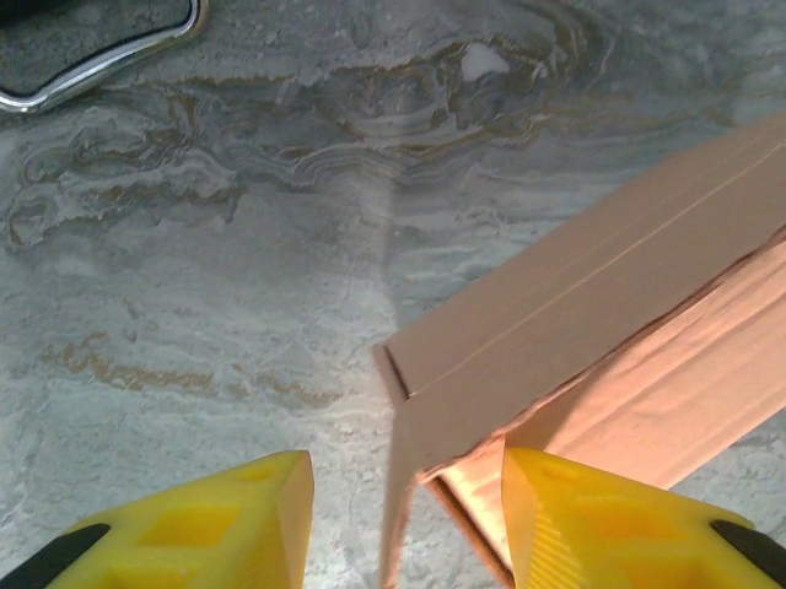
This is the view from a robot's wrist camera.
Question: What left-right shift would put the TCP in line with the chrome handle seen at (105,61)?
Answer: From here, 129 mm left.

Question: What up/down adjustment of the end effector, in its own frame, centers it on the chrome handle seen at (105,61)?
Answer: The TCP, moving up or down in the tool frame to center on the chrome handle seen at (105,61), needs to go 74 mm up.

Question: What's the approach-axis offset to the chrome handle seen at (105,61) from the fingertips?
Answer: The chrome handle seen at (105,61) is 157 mm ahead.

